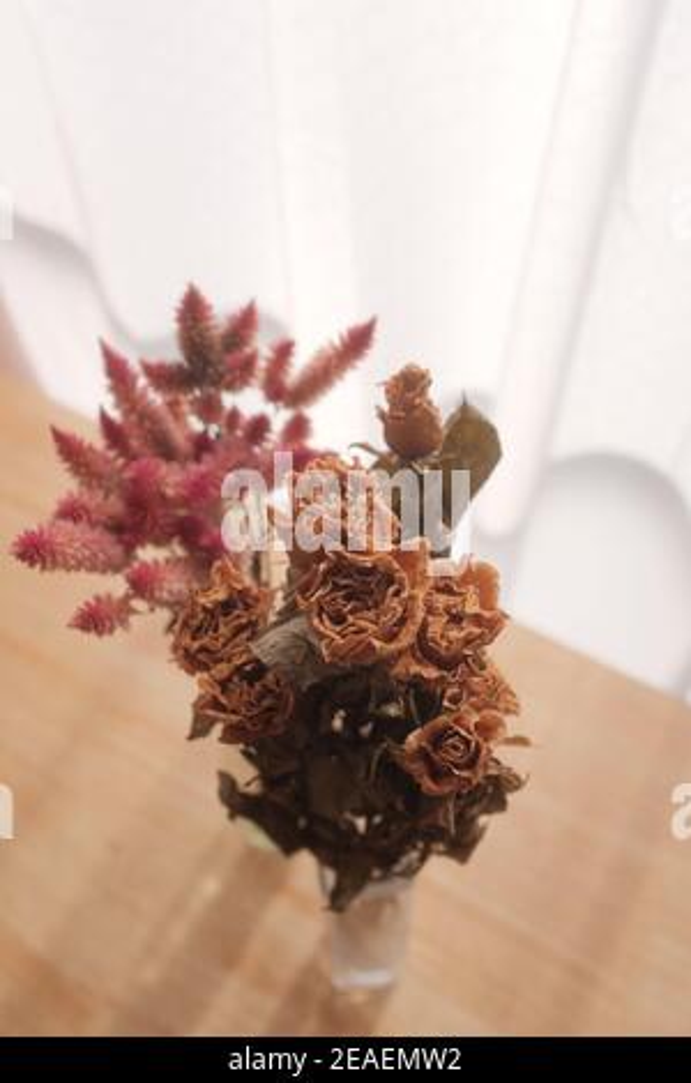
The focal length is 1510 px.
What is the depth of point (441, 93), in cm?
83.3
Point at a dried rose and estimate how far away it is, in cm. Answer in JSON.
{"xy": [365, 604], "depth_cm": 56.1}
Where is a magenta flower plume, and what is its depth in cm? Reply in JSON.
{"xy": [178, 457], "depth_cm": 73.9}
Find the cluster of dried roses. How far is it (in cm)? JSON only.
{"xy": [358, 694], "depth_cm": 61.9}
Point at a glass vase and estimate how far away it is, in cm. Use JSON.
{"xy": [367, 934], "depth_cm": 81.5}
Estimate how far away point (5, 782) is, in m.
0.934
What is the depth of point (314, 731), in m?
0.646
